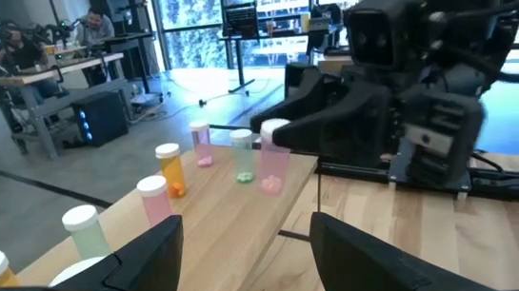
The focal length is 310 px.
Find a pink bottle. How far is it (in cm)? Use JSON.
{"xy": [151, 186], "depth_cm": 27.9}
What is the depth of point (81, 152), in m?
3.13
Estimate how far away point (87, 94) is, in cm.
317.9
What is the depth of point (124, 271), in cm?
6.5
